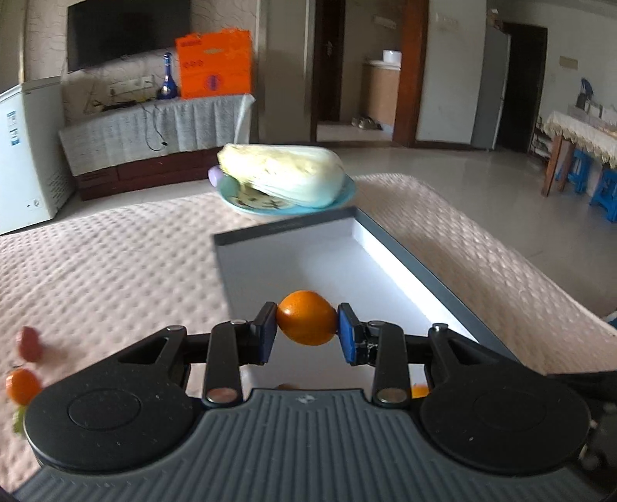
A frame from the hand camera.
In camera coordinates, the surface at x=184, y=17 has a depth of 1.30m.
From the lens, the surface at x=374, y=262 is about 0.32m away.
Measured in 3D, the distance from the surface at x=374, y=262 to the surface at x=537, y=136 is 4.31m.
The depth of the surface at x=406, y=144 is 2.49m.
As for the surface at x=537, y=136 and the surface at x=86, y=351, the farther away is the surface at x=537, y=136.
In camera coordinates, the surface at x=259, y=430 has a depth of 0.05m.
